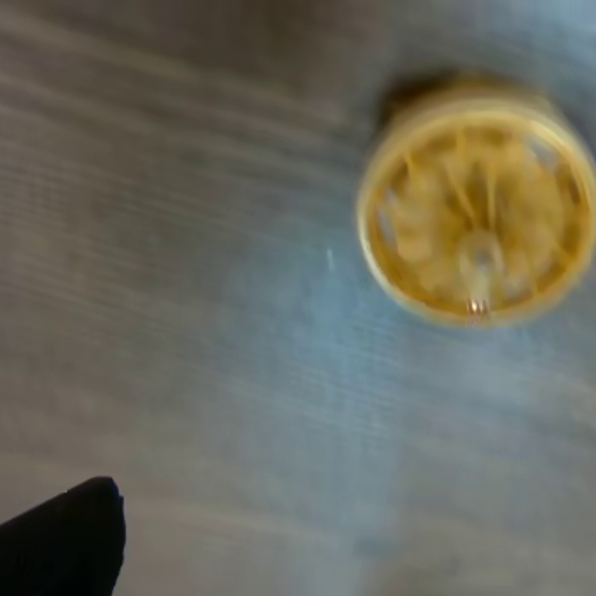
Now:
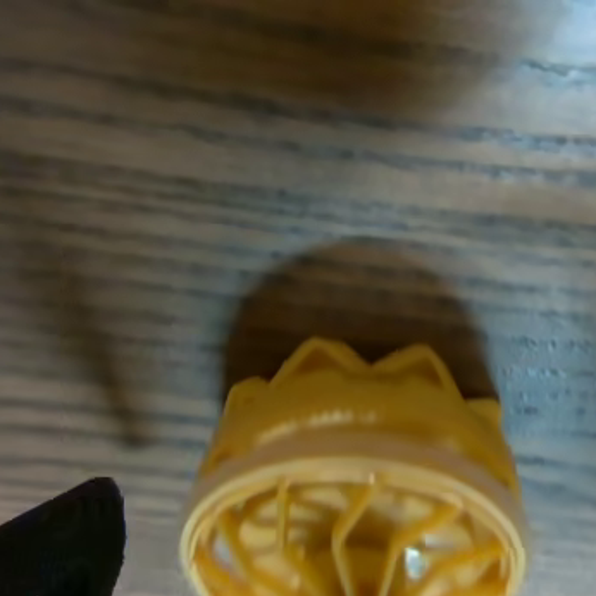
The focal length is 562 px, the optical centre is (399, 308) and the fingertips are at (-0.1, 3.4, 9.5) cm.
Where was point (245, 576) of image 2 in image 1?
[396, 247]
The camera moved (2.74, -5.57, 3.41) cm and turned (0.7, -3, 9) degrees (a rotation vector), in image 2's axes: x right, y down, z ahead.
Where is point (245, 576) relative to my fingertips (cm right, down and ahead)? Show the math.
Same point in image 1: (396, 247)
Lens distortion: small
Without the rotation = (396, 247) rotated by (-0.7, 3, -9) degrees = (416, 253)
Parallax in y = 253 - 576 = -323 px
Pixels from centre = 253 - 308 = -55 px
Depth = (focal length * move down - pixels from centre * move ahead) / parallax = (562 * (-5.57) - (-55) * 3.41) / (-323) = (-3130.34 - (-187.55)) / (-323) = -2942.79 / (-323) = 9.1 cm
Right of the camera = (x - centre x) * depth / focal length = (245 - 399) * 9.1 / 562 = -2.5 cm
Down from the camera = (y - centre y) * depth / focal length = (576 - 308) * 9.1 / 562 = 4.3 cm
Offset = (right, down, depth) - fingertips = (-2.5, 4.3, 9.1) - (-0.1, 3.4, 9.5) = (-2.4, 0.9, -0.4) cm
If I closed now, would that point be between the fingertips? maybe
